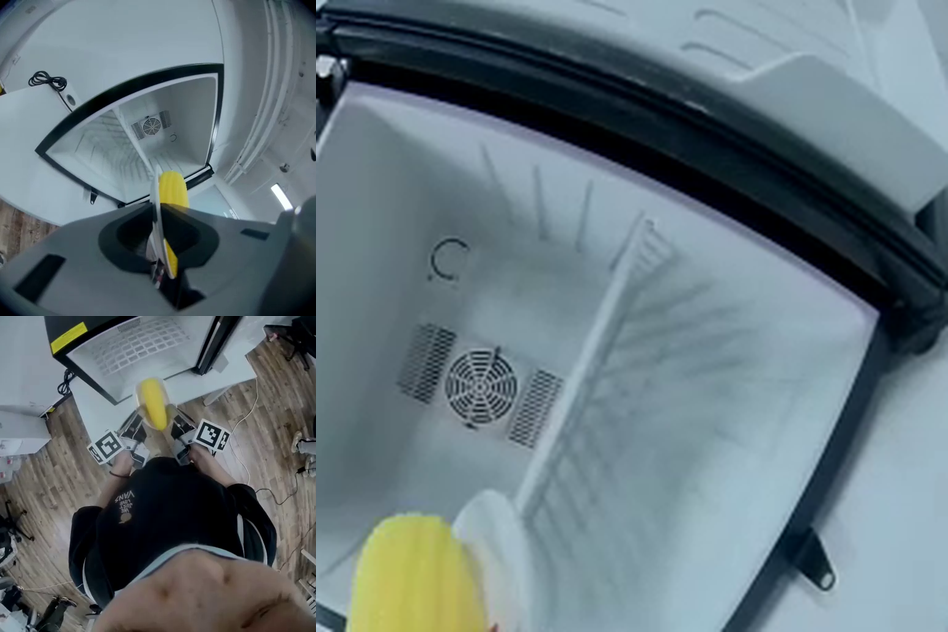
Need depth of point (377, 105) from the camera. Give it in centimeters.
about 26 centimetres
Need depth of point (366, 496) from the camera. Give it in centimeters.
about 37 centimetres
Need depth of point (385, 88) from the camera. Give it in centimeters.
about 25 centimetres
